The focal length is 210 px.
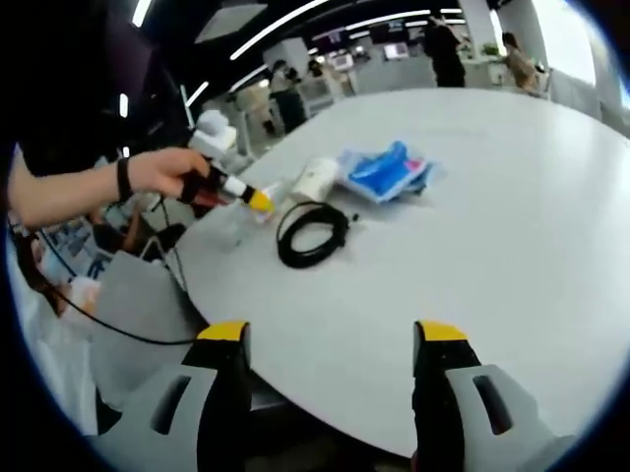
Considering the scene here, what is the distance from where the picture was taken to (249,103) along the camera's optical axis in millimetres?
3749

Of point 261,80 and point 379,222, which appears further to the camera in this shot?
point 261,80

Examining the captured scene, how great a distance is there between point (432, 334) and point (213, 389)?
0.097 m

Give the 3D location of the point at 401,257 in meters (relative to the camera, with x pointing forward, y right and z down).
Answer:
(0.227, 0.088, 0.030)

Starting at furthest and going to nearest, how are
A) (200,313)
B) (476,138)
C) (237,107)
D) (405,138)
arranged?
(237,107) → (405,138) → (476,138) → (200,313)

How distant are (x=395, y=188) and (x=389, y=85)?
1001mm

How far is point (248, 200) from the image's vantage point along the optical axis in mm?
315

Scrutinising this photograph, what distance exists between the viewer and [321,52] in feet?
8.480

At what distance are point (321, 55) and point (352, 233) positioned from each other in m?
3.799

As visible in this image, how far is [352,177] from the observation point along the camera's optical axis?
294mm

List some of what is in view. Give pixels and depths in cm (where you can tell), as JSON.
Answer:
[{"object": "cup", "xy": [318, 178], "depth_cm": 31.9}, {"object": "bottle", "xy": [240, 224], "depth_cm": 41.6}, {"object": "black cord", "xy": [107, 325]}]

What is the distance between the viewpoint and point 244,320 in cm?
24.2

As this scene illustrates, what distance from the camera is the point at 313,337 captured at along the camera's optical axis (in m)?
0.197

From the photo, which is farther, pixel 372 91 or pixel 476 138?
pixel 372 91

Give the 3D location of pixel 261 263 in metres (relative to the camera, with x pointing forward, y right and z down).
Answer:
(0.308, -0.097, 0.049)

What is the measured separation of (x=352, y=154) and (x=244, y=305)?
346 mm

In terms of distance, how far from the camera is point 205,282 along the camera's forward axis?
12.89 inches

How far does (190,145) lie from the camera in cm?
25.7
